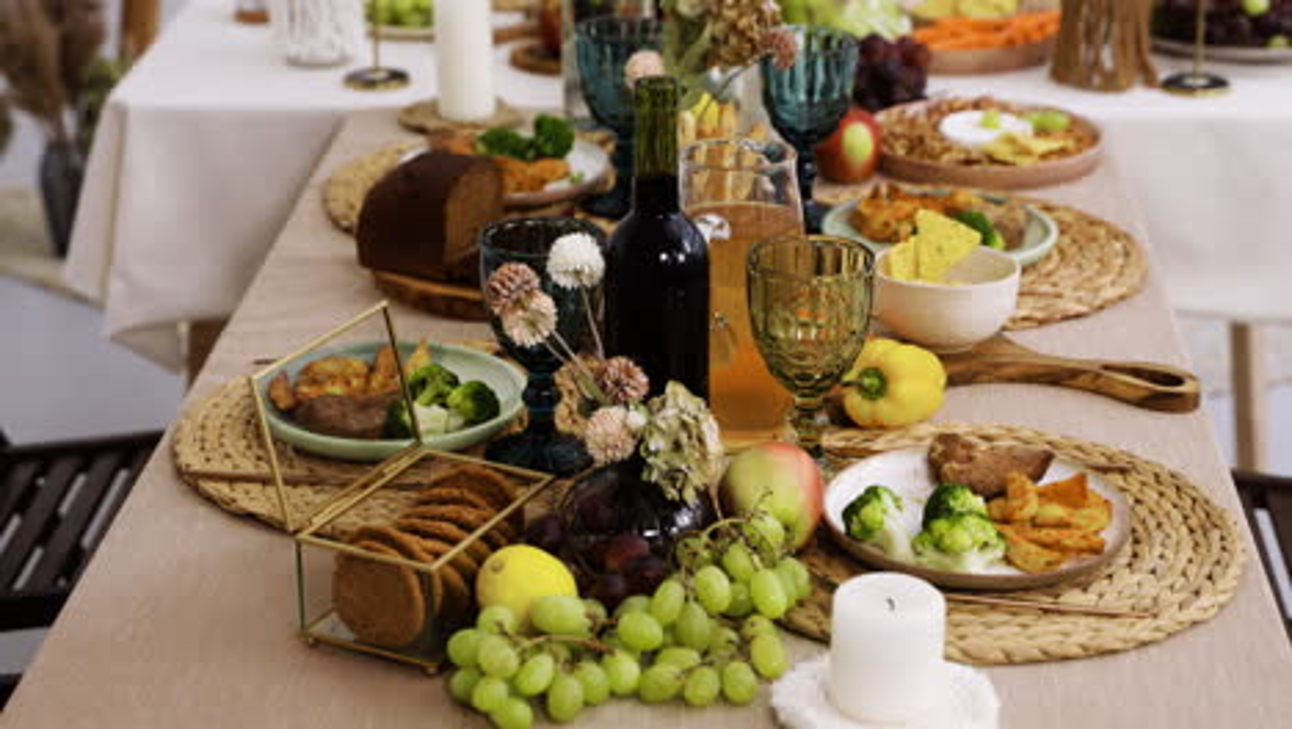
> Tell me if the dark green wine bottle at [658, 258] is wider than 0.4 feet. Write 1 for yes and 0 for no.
0
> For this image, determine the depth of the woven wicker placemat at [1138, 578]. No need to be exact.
6 feet
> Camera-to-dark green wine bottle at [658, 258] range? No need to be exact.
7 feet
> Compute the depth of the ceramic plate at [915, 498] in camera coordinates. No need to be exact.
7 feet
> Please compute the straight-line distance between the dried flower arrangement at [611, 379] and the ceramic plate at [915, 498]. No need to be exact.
1 foot
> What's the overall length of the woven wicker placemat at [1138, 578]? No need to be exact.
1 foot
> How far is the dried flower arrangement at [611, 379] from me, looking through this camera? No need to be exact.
6 feet
